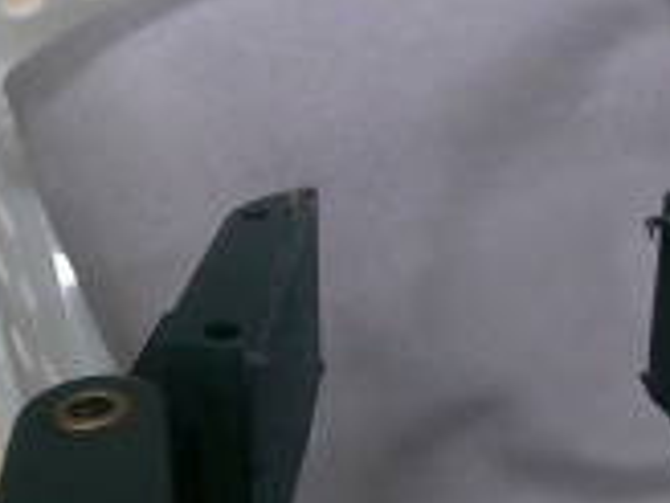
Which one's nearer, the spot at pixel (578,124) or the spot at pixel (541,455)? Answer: the spot at pixel (541,455)
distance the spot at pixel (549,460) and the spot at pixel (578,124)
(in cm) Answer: 6.6 cm
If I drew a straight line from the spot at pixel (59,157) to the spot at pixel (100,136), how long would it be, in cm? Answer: 1.0 cm
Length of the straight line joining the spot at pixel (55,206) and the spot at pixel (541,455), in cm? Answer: 9.4 cm
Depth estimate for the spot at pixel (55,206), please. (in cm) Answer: 16.1 cm
